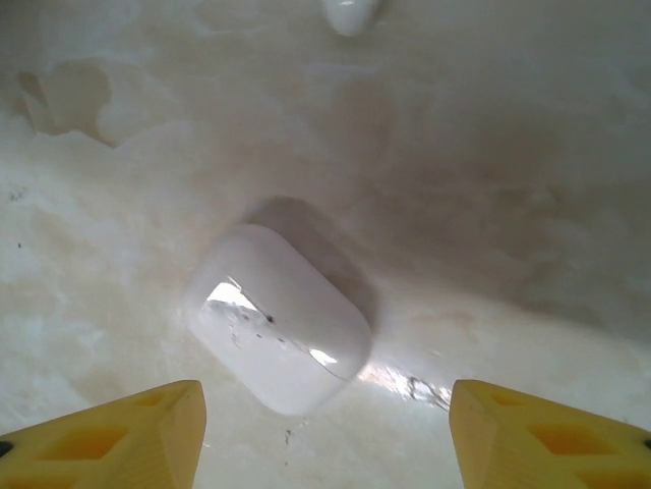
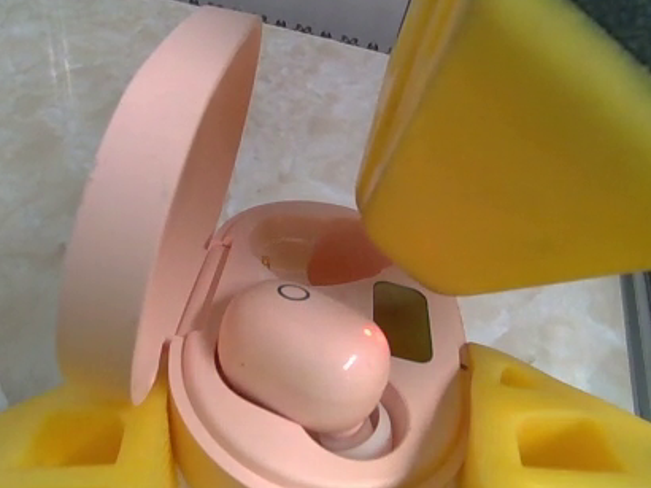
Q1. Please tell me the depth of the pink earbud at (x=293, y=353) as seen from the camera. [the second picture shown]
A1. 70 millimeters.

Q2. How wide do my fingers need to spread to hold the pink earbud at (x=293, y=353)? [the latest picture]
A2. 14 millimeters.

